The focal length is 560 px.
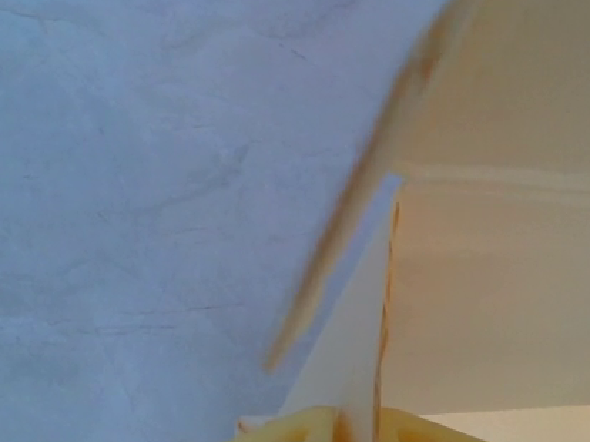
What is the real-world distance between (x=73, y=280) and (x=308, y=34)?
0.179 meters

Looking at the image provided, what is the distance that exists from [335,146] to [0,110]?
0.155m

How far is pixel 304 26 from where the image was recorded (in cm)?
31.6

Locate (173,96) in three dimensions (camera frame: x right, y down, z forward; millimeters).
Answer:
(-59, -61, 283)

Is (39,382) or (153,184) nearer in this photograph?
(39,382)

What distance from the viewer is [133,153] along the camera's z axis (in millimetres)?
266

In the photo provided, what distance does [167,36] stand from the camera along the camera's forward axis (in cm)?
29.7

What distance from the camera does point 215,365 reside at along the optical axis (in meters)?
0.232

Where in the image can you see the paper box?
[585, 295]

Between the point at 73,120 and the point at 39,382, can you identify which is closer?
the point at 39,382

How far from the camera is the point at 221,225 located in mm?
258

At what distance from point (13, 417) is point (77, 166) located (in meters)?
0.107

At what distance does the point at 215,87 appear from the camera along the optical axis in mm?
289

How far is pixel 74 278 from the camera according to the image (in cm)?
23.8

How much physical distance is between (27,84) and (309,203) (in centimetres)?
14.2

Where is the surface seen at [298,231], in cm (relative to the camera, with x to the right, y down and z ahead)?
(0.2, 0.5, 26.3)

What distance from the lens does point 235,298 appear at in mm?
245

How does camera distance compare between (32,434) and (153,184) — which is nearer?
(32,434)
